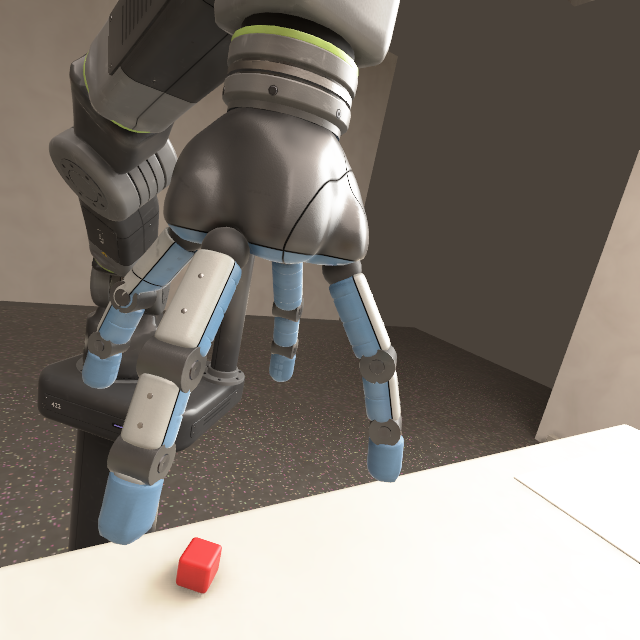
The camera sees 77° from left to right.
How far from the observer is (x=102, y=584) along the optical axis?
344mm

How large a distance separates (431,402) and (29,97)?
13.118 ft

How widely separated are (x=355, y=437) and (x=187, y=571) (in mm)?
2170

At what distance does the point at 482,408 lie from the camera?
3.354 metres

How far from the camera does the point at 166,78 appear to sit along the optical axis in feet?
0.908

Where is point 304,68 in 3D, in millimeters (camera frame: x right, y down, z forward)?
(-6, -101, 163)

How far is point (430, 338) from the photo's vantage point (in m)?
5.550

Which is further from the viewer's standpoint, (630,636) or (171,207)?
(630,636)

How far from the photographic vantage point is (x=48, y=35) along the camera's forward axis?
10.273ft

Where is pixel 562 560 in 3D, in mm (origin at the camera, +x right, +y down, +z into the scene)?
(295, 292, 491)

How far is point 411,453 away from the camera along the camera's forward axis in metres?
2.390

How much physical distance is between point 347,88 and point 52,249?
13.652 feet

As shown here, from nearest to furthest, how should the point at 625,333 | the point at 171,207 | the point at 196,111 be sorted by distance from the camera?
1. the point at 171,207
2. the point at 625,333
3. the point at 196,111

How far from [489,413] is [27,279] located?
13.431ft

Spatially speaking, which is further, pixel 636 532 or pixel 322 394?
pixel 322 394

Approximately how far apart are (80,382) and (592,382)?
2.988 m

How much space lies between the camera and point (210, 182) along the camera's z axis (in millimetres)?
162

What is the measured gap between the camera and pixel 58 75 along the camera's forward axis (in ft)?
10.603

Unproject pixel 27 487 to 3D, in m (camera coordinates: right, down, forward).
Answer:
(-1.114, 0.638, 1.538)

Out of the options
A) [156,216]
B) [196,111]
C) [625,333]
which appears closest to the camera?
[156,216]

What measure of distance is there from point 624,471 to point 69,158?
1000 mm

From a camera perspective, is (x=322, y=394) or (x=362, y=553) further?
(x=322, y=394)

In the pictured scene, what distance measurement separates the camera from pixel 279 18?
16.0 centimetres
